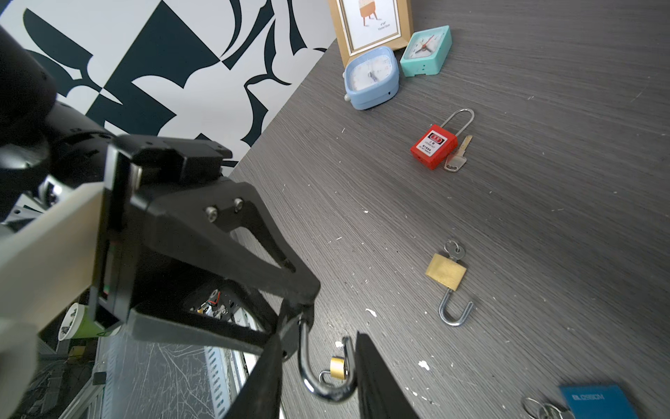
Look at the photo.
How distant is pixel (464,358) from the open shackle seen at (326,394)? -> 22.3 cm
Using depth, how far is pixel (462,230) from pixel (285,371)? -> 30.1 cm
Does pixel (285,371) or the open shackle seen at (326,394) sit farther from the camera? -> pixel (285,371)
Along the viewing direction, how far away is pixel (268,308)? -> 14.6 cm
Compute the depth of pixel (560,186) in camera coordinates. -> 24.1 cm
